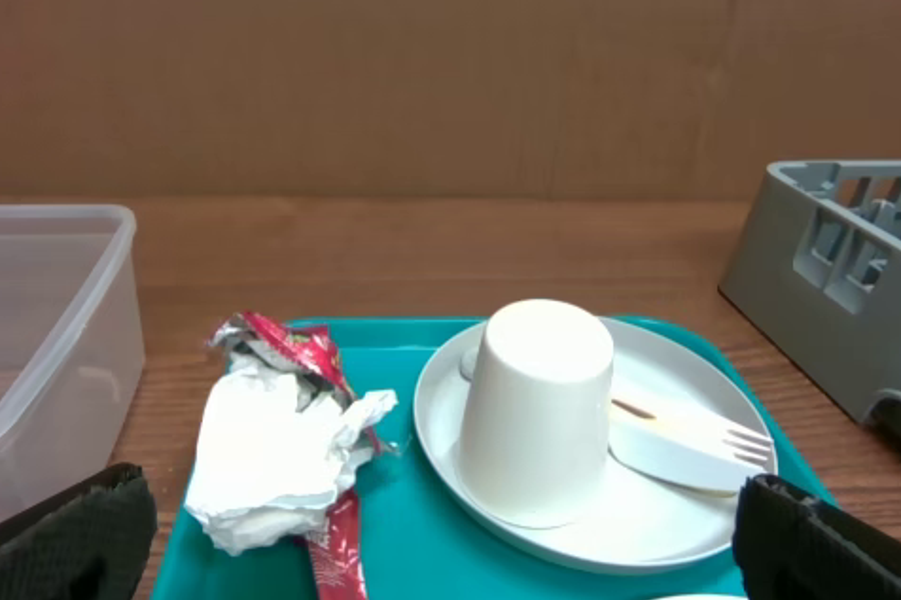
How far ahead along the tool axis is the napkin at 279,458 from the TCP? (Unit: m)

0.117m

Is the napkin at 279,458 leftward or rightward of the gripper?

left

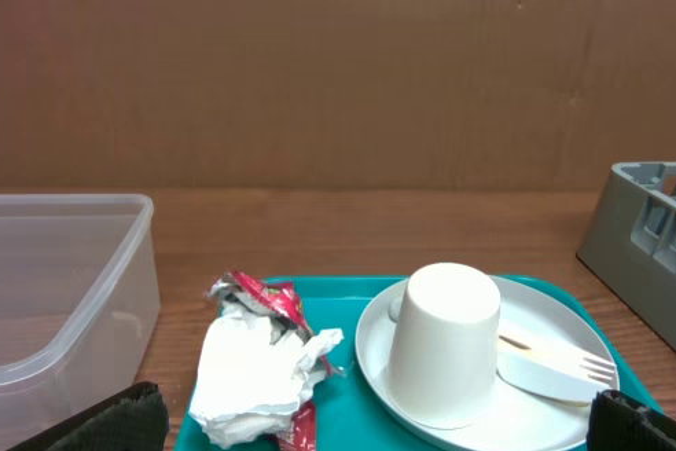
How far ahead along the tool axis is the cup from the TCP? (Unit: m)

0.133m

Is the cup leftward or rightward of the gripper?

right

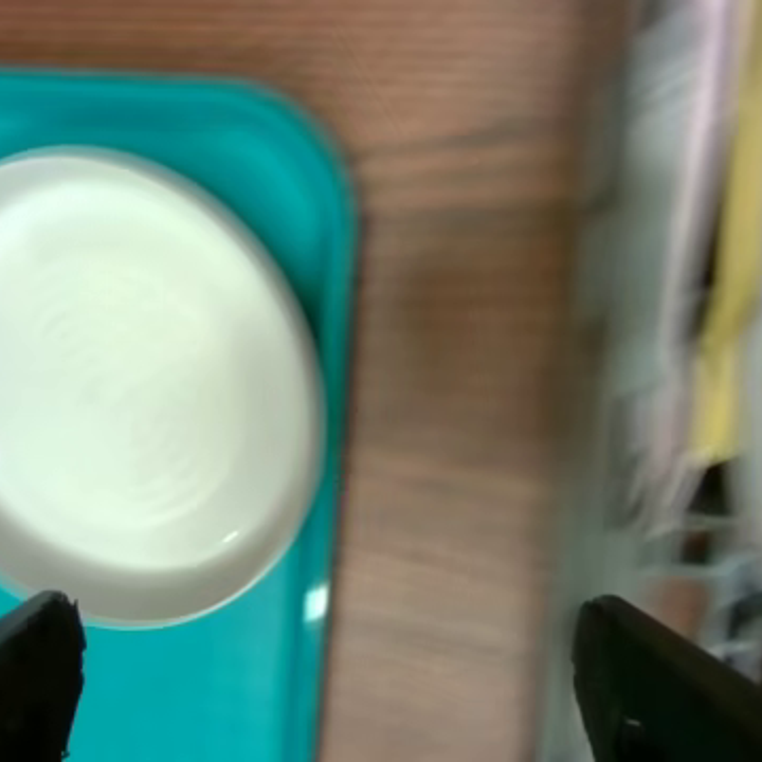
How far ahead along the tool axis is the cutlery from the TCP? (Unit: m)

0.114m

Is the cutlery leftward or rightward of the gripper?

right

